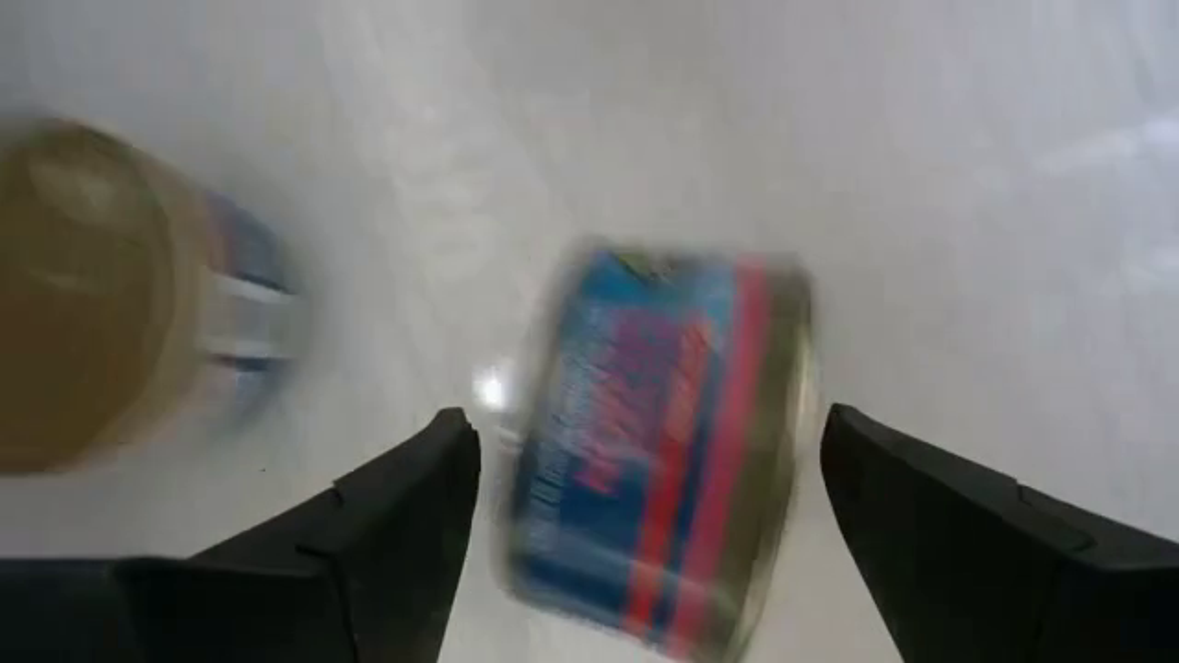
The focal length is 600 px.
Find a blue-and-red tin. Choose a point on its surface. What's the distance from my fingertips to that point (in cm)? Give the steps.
Where the fingertips would meet: at (650, 442), depth ≈ 11.0 cm
Blue-and-red tin: at (654, 452), depth ≈ 9.8 cm
Forward = object depth - fingertip depth = 9.8 - 11.0 = -1.2 cm
Right of the fingertips ≈ 0.0 cm
Down from the fingertips ≈ 0.0 cm
Total distance = sqrt(forward^2 + right^2 + down^2) = sqrt((-1.2)^2 + 0.0^2 + 0.0^2) = 1.2 cm
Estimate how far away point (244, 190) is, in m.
0.19
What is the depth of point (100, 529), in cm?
18.6
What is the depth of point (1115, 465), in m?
0.17
